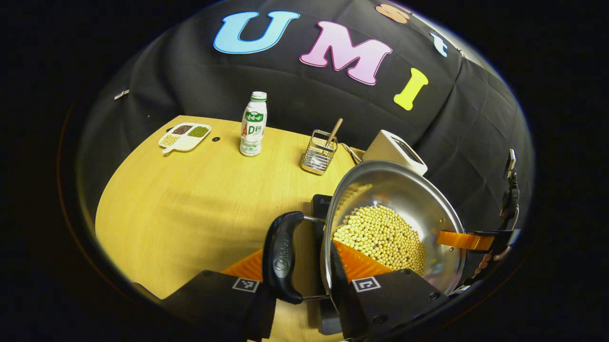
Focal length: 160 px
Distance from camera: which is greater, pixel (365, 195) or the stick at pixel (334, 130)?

stick at pixel (334, 130)

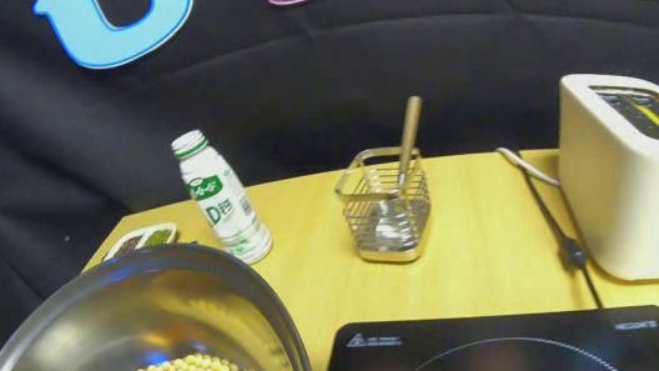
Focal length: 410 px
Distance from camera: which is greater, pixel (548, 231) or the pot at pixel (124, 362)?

pixel (548, 231)

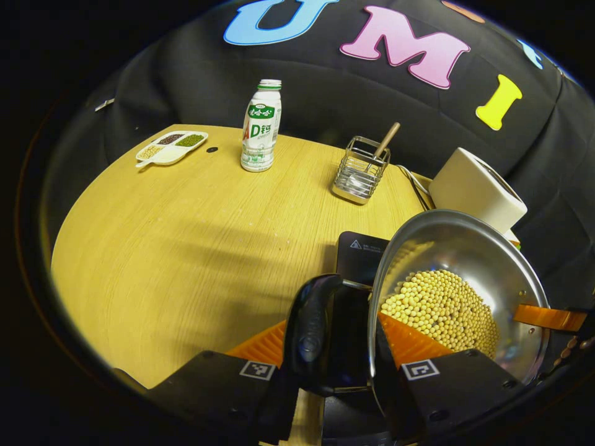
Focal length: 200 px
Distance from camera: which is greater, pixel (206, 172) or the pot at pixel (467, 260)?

pixel (206, 172)

